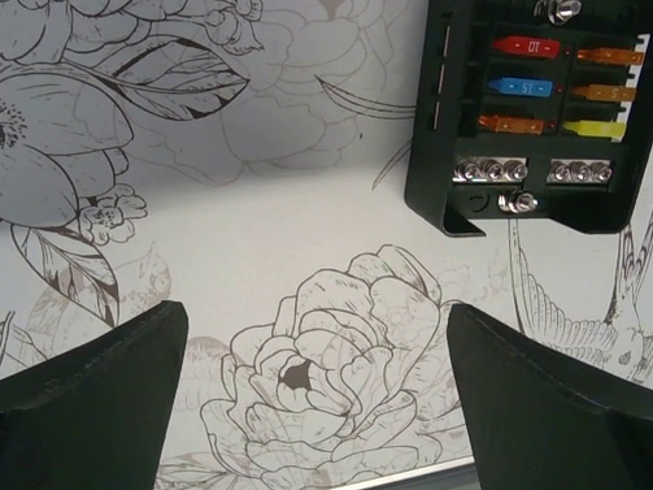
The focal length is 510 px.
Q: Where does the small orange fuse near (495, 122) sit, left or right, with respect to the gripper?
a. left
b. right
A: b
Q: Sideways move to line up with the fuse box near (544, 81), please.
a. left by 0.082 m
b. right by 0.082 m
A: b
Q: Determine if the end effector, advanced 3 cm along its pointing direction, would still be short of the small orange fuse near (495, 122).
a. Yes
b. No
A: a
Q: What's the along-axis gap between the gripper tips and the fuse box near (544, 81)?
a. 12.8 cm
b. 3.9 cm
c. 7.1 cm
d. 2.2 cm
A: c
